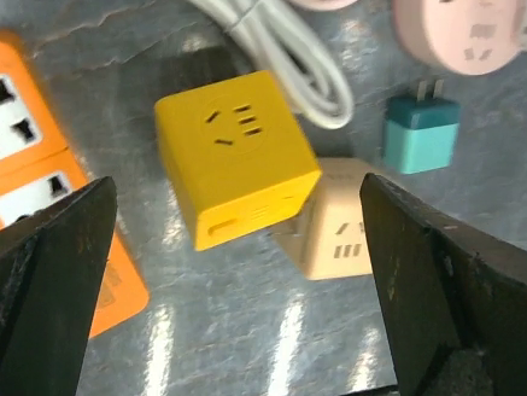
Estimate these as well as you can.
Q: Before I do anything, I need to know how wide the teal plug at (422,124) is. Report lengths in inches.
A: 1.8 inches.
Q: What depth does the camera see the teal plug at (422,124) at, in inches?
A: 11.6 inches.
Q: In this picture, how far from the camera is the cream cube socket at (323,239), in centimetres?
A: 25.3 centimetres.
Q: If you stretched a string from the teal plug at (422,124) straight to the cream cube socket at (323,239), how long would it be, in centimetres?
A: 10.1 centimetres.
